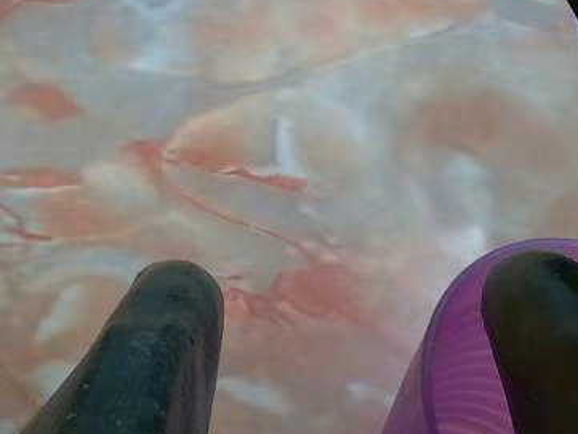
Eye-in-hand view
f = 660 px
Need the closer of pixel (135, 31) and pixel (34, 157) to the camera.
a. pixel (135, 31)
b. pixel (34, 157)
b
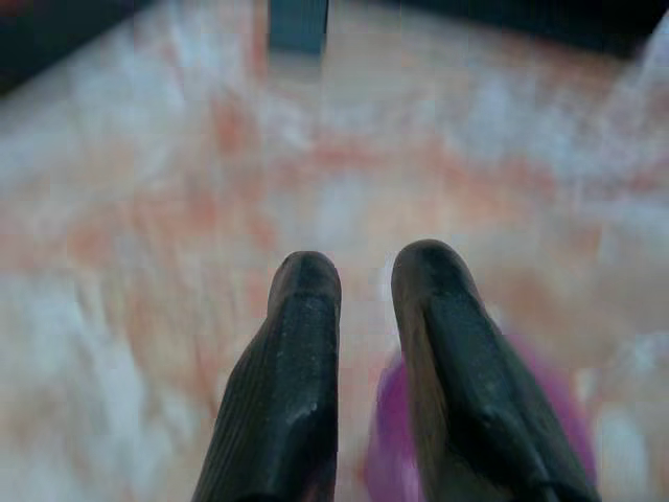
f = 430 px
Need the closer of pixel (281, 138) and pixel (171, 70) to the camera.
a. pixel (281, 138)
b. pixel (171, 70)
a
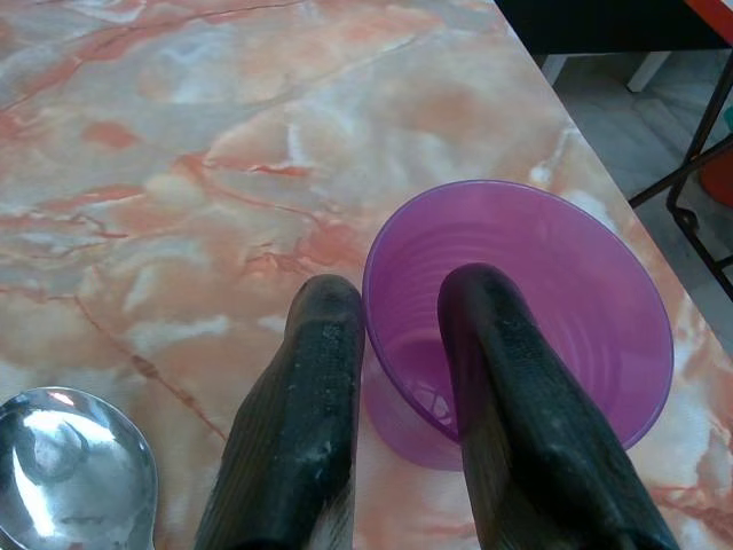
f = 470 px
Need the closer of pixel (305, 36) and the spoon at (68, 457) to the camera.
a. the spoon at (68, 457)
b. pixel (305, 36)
a
